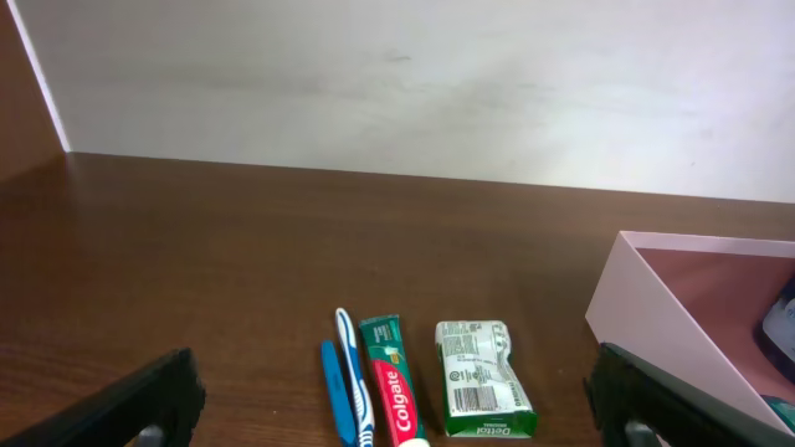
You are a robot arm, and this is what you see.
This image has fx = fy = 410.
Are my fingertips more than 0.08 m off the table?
Yes
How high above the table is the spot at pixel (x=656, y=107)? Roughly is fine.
Around 0.13 m
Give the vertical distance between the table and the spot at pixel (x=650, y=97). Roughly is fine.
Around 0.14 m
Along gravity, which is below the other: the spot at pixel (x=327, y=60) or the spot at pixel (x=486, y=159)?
The spot at pixel (x=486, y=159)
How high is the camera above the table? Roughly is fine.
Around 0.25 m
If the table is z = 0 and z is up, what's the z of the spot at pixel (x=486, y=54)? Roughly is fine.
Around 0.18 m
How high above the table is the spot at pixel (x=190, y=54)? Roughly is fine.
Around 0.16 m
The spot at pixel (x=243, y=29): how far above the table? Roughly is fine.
Around 0.20 m
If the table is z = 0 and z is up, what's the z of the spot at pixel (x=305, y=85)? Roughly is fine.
Around 0.13 m
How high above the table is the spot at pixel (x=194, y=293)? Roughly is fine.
Around 0.00 m
